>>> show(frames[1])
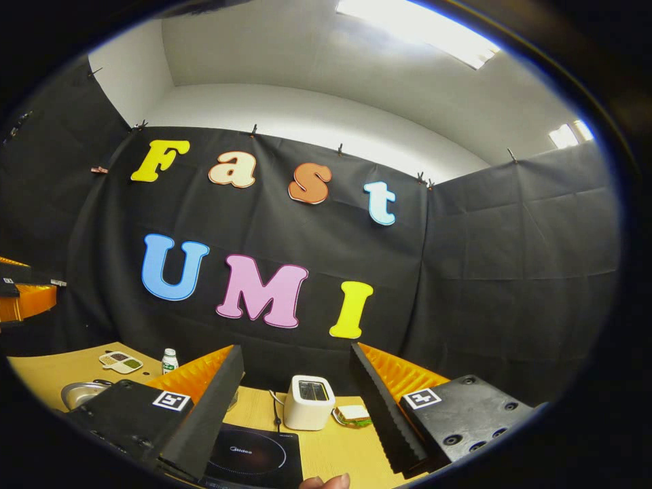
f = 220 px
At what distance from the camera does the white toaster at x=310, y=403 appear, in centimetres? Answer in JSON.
{"result_cm": 45.6}
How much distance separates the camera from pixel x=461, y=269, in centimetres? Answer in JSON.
{"result_cm": 91.9}
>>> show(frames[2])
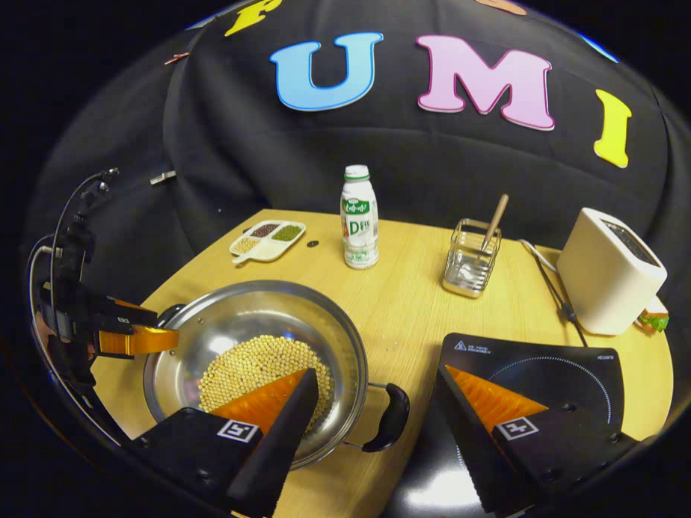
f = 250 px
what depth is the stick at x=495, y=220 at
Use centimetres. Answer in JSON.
{"result_cm": 36.1}
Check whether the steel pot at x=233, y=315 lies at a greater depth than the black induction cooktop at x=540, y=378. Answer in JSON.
{"result": true}
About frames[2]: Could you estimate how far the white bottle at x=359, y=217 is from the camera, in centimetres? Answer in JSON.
{"result_cm": 39.5}
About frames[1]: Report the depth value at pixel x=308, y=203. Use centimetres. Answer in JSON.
{"result_cm": 109.3}
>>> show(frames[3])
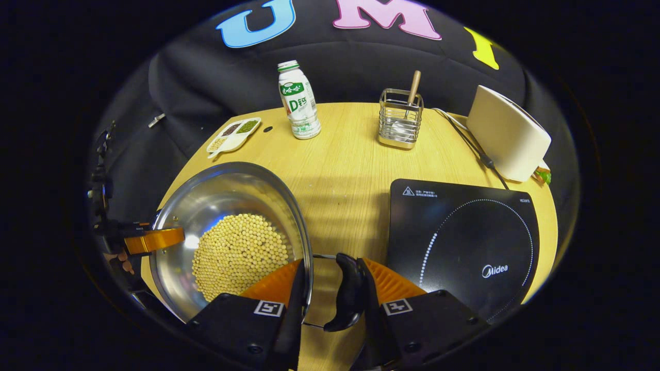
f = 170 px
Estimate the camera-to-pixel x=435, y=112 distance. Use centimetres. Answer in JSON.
{"result_cm": 39.6}
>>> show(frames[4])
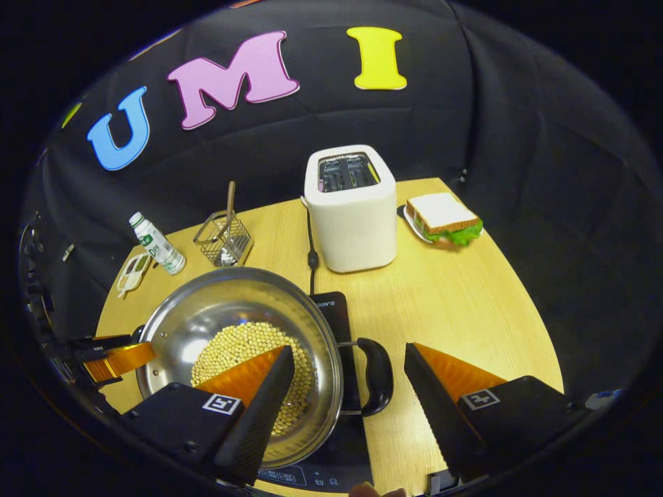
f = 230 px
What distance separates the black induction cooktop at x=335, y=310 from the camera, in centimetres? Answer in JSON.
{"result_cm": 28.1}
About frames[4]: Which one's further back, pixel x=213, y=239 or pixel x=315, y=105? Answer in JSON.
{"result": "pixel x=315, y=105"}
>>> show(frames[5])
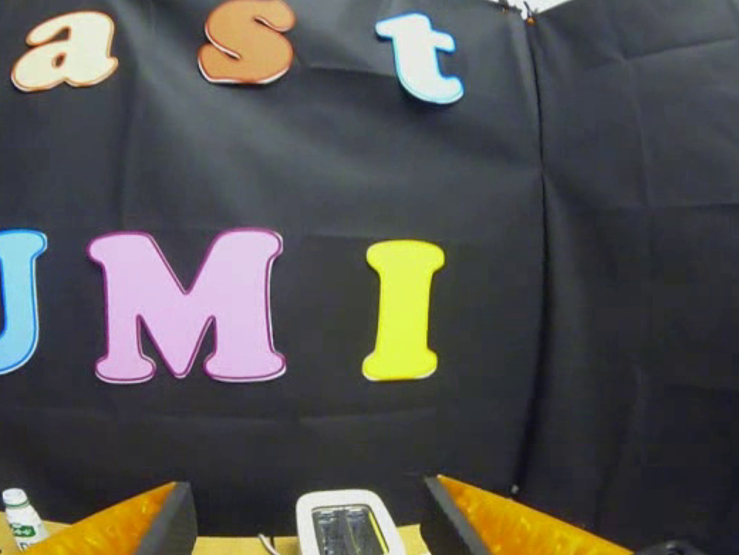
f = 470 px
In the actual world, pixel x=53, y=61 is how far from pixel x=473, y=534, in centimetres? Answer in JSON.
{"result_cm": 111.1}
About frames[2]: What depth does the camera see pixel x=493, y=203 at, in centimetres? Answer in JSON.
{"result_cm": 58.4}
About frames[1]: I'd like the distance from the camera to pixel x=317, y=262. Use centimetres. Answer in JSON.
{"result_cm": 101.8}
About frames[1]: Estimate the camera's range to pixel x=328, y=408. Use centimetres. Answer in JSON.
{"result_cm": 45.3}
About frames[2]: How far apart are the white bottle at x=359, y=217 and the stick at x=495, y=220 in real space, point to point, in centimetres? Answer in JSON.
{"result_cm": 24.2}
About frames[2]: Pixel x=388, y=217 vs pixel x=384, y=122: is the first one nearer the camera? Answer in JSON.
{"result": false}
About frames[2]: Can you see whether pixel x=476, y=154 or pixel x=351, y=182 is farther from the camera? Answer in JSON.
{"result": "pixel x=476, y=154"}
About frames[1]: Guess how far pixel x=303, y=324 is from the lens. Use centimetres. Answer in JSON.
{"result_cm": 93.4}
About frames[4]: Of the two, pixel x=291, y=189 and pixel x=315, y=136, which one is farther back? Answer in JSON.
{"result": "pixel x=291, y=189"}
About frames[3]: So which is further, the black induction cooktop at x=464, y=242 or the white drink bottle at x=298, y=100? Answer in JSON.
{"result": "white drink bottle"}
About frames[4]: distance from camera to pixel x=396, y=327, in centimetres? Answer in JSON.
{"result_cm": 28.9}
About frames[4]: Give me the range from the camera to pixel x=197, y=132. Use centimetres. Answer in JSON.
{"result_cm": 52.3}
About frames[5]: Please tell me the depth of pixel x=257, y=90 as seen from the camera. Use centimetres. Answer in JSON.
{"result_cm": 87.7}
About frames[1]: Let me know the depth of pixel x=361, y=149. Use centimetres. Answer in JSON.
{"result_cm": 144.6}
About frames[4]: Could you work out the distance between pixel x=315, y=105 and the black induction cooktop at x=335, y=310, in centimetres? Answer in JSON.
{"result_cm": 61.0}
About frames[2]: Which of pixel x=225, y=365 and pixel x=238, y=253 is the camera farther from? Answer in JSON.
{"result": "pixel x=238, y=253"}
